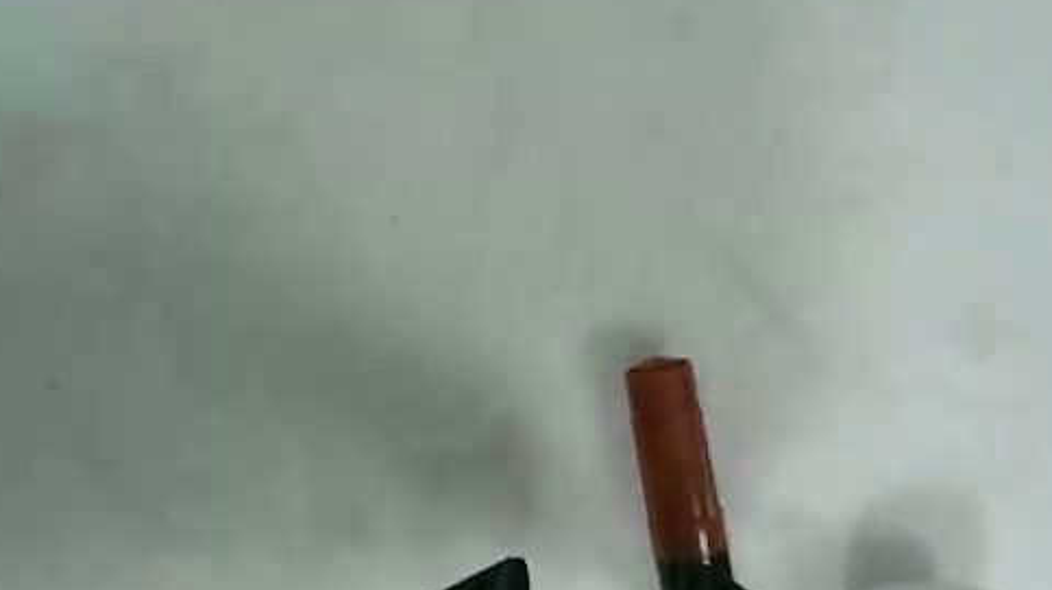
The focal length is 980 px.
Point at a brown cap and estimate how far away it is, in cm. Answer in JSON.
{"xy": [682, 512], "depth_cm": 13.4}
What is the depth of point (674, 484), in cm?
13.3
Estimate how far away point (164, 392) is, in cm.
12.9
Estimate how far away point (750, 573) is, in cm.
14.6
